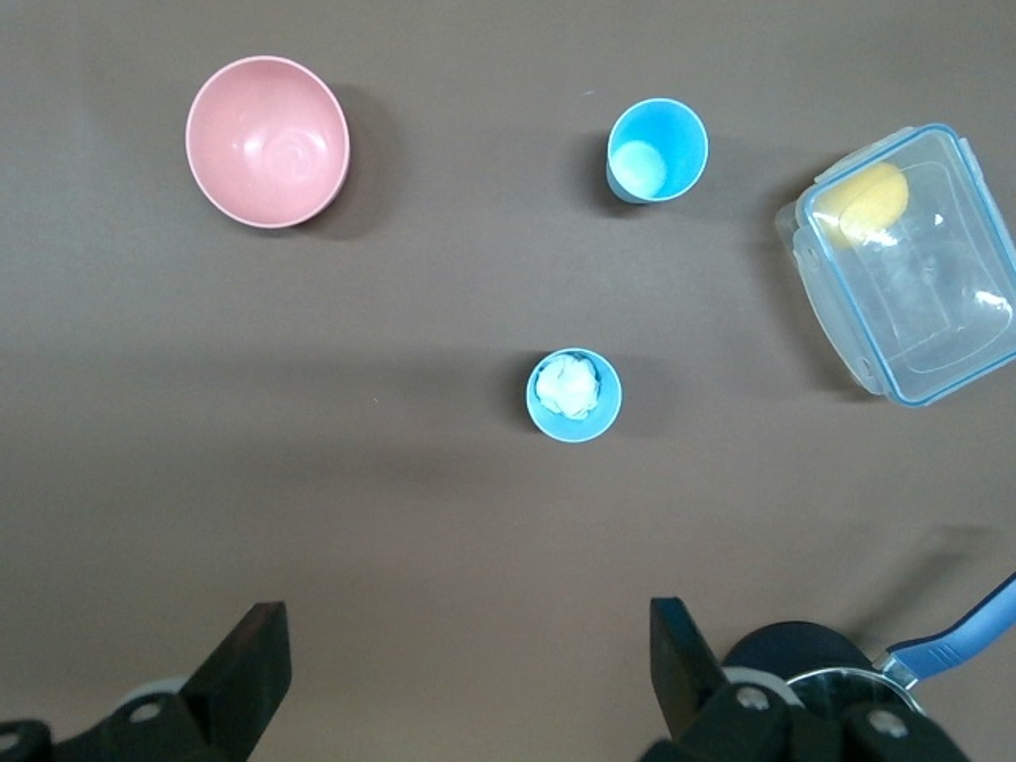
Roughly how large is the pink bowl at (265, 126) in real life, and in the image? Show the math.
Actual size: about 13.5 cm
Edges: (267, 56), (267, 227)
Apparent size = 227 - 56 = 171 px
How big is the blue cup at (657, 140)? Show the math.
Actual size: about 8.3 cm
Edges: (657, 99), (657, 202)
Apparent size = 202 - 99 = 103 px
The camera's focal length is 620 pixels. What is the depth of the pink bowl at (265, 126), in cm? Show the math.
Distance from the camera = focal length * actual size / apparent size = 620 * 13.5 / 171 = 48.9 cm
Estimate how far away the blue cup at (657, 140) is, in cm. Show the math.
Distance from the camera = focal length * actual size / apparent size = 620 * 8.3 / 103 = 50.0 cm
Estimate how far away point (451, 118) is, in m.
0.54
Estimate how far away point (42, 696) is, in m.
0.62
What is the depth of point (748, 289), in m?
0.56
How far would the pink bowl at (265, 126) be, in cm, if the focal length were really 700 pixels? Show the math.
Distance from the camera = focal length * actual size / apparent size = 700 * 13.5 / 171 = 55.3 cm
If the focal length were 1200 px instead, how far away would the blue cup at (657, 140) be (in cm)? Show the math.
Distance from the camera = focal length * actual size / apparent size = 1200 * 8.3 / 103 = 96.7 cm
